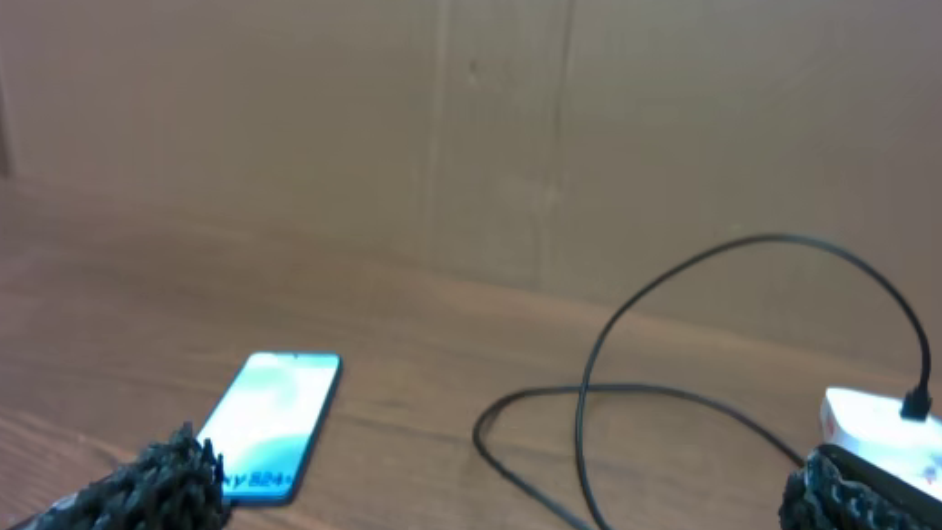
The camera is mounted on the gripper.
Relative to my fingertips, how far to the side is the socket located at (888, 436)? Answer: 0.233 m right
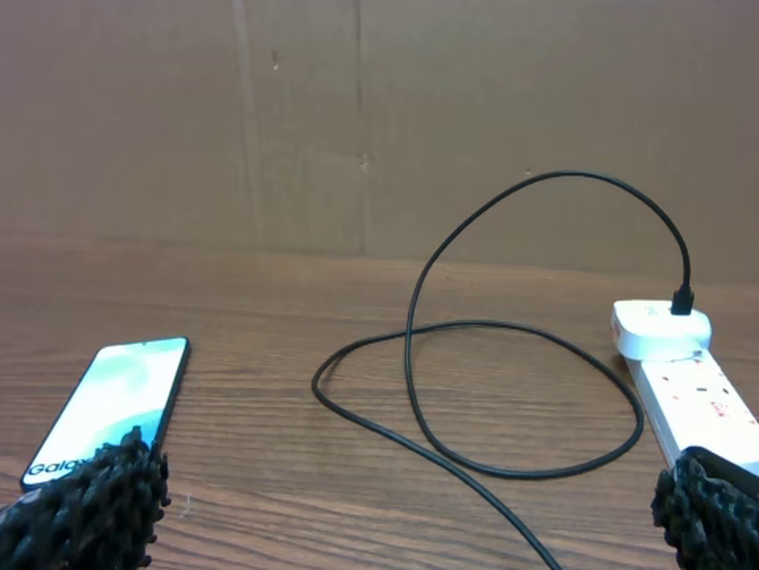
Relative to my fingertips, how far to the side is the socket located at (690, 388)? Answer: 0.189 m right
